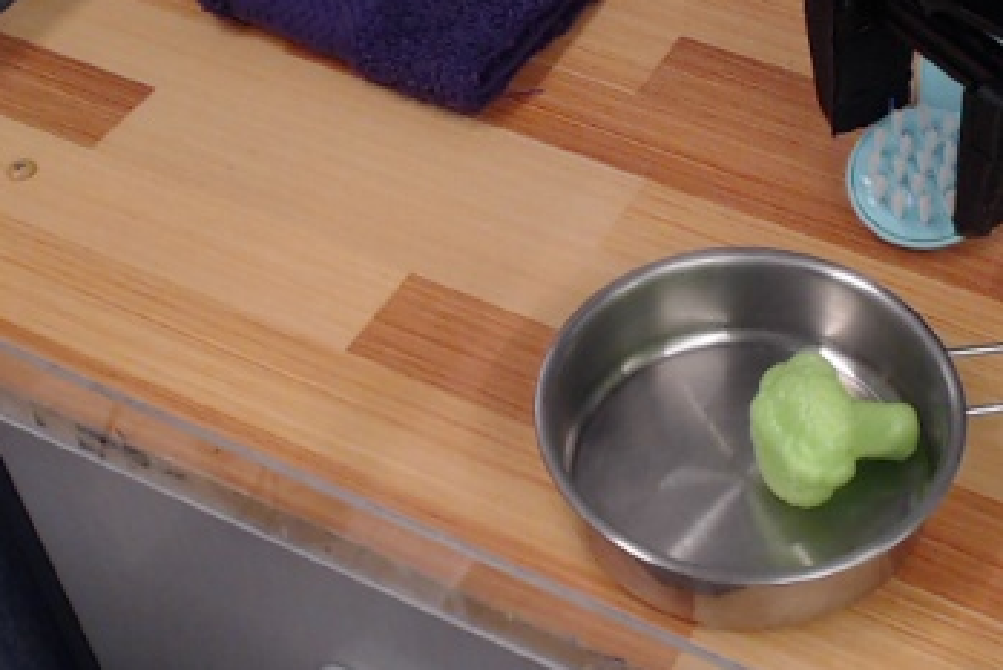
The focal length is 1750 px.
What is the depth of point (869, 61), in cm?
46.7
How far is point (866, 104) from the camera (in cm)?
47.6
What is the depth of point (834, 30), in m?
0.453
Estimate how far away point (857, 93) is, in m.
0.472
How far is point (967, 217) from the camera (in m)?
0.436
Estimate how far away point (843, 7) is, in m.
0.450
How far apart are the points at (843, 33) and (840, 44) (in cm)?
0.3
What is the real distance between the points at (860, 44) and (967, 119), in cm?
5.6
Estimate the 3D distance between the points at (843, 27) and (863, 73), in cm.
1.9
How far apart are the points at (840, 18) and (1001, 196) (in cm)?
6.6
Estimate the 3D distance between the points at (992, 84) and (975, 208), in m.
0.037
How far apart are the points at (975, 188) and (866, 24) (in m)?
0.060
